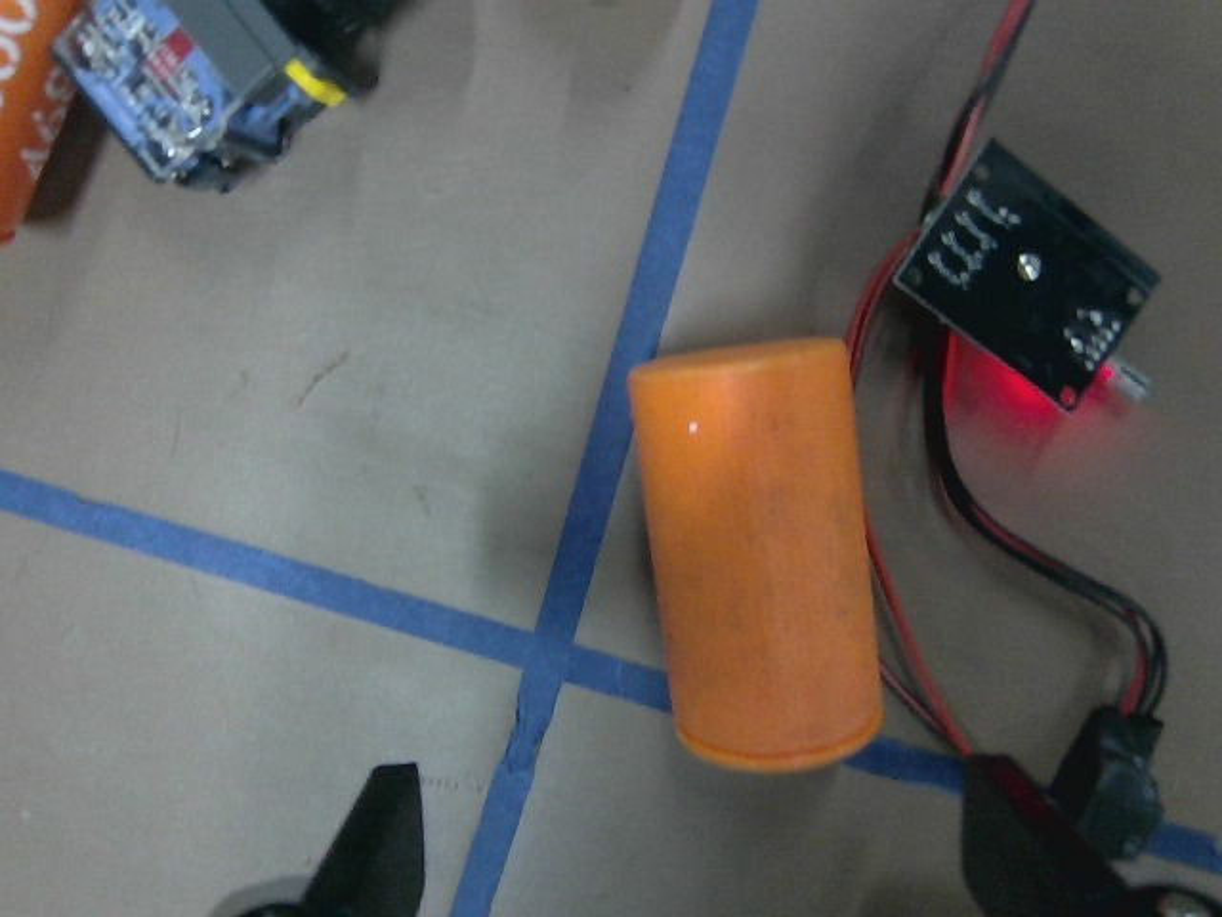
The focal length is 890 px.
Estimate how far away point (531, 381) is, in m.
0.209
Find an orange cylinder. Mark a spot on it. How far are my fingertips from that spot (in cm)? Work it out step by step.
Where the fingertips would meet: at (684, 779), depth ≈ 16.0 cm
Orange cylinder: at (745, 428), depth ≈ 16.9 cm
Forward = object depth - fingertip depth = 16.9 - 16.0 = 0.9 cm
Right of the fingertips ≈ 1.2 cm
Down from the fingertips ≈ -6.4 cm
Total distance = √(forward² + right² + down²) = √(0.9² + 1.2² + (-6.4)²) = 6.6 cm
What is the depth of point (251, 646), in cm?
22.2
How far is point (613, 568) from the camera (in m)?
0.217
